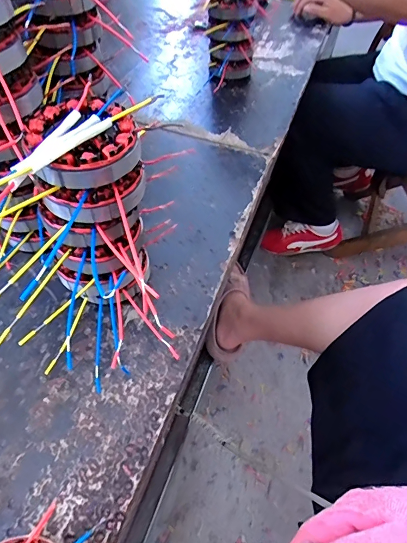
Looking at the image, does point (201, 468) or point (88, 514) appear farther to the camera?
point (201, 468)

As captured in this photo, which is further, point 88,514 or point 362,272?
point 362,272

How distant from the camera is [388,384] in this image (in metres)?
0.539

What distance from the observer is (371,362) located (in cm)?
56.3

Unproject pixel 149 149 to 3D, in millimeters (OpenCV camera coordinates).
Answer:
(-86, -192, 605)

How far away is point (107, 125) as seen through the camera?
29.9cm

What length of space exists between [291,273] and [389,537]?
94.0 cm

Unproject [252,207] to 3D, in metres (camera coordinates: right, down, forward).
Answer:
(0.066, -0.087, 0.521)

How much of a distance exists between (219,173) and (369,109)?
0.499m

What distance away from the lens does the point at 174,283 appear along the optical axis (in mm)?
445

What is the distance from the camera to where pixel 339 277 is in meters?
1.125

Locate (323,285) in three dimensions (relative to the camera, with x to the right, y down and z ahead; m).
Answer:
(0.345, 0.040, 1.099)

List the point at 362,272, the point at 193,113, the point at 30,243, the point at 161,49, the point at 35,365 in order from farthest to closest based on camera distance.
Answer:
the point at 362,272 > the point at 161,49 > the point at 193,113 > the point at 30,243 > the point at 35,365

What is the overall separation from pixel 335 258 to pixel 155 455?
0.778 meters

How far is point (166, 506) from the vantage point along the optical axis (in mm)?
781

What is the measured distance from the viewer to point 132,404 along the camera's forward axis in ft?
1.167

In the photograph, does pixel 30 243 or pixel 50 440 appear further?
pixel 30 243

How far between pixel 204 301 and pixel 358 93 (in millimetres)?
686

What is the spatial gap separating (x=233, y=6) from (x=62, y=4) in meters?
0.348

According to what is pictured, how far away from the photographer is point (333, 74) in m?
0.925

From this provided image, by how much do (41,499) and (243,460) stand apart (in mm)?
614

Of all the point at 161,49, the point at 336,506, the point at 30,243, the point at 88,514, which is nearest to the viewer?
the point at 336,506

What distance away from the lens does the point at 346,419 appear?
1.860ft
